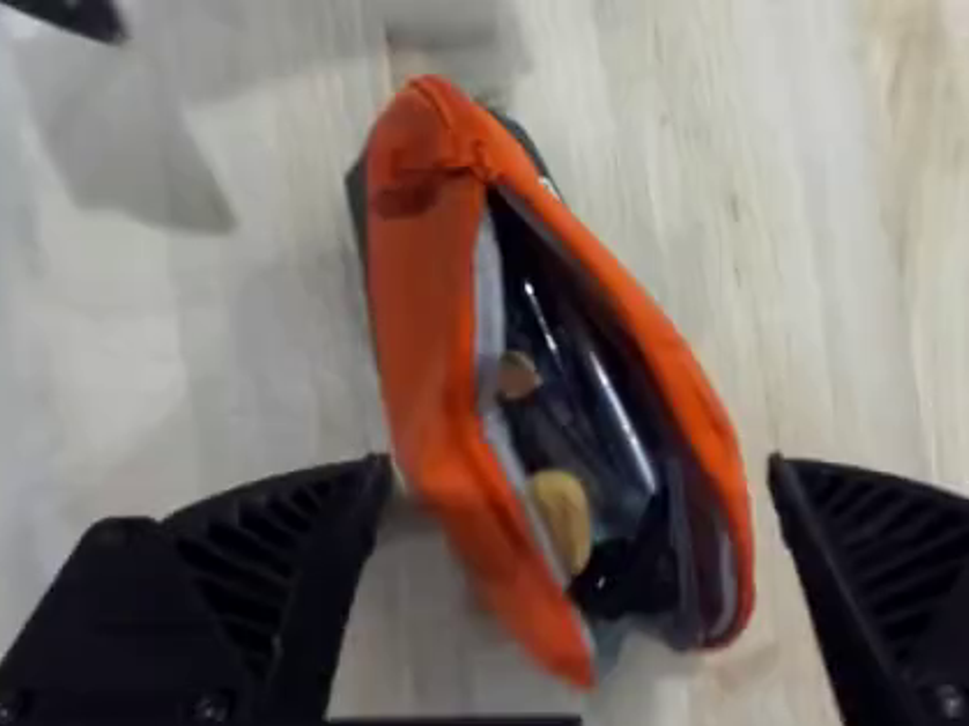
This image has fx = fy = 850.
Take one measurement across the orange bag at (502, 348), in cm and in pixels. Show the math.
Physical size ≈ 21.8 cm
Edges: (367, 146), (701, 646)
Size in pixels = √((701 − 367)² + (646 − 146)²) = 601 px
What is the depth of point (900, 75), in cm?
41.7
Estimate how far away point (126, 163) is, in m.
0.325
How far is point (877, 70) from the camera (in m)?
0.414
